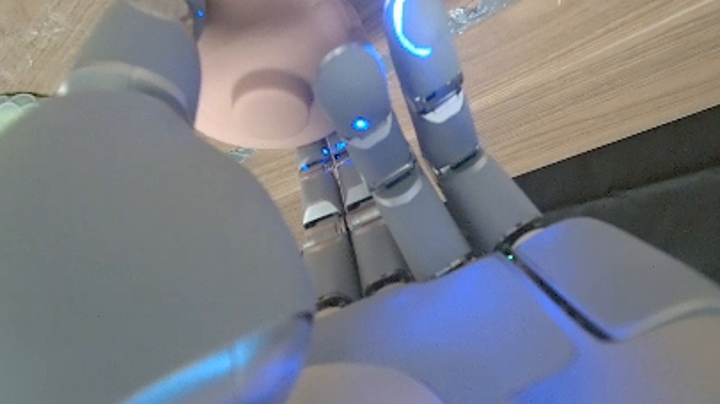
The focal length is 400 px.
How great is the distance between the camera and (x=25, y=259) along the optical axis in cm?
4.6

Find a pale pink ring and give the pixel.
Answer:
[266,77]

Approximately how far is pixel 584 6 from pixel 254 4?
0.220 meters

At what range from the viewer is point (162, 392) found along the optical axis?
4.5 cm

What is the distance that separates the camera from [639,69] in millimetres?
302

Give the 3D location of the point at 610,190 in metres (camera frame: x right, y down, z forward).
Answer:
(0.260, -0.011, 0.397)

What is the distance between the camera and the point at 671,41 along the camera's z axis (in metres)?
0.277

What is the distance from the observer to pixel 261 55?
0.406 feet

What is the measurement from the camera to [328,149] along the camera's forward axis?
0.157m

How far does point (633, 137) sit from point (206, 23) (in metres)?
0.429

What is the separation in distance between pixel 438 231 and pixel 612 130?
0.367 m

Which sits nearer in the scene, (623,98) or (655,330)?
(655,330)

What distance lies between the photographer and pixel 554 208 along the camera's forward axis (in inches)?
16.90

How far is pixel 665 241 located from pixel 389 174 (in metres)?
0.370

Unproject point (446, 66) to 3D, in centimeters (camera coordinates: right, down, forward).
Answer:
(2.3, -3.3, 10.3)

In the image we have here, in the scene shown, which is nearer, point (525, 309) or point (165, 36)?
point (525, 309)

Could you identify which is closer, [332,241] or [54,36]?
[332,241]

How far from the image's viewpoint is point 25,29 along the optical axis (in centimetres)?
22.7
